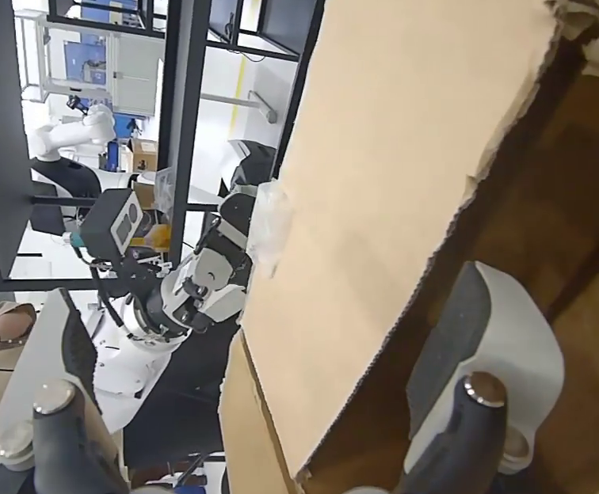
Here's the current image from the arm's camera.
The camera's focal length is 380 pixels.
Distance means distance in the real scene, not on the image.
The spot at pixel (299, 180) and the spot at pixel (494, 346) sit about 13.1 cm from each other.
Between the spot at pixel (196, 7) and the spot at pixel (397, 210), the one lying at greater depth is the spot at pixel (196, 7).
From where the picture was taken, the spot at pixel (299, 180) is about 19.2 cm away.
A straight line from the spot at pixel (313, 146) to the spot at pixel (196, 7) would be 45.1 cm long.
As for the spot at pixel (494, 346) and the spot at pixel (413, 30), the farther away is the spot at pixel (413, 30).
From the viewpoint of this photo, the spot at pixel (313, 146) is 17.6 cm away.
